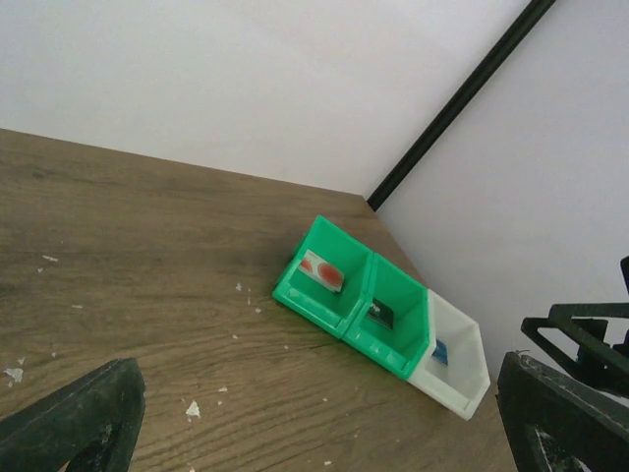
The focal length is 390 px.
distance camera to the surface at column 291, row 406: 470 millimetres.
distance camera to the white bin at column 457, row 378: 656 millimetres.
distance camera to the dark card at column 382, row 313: 701 millimetres.
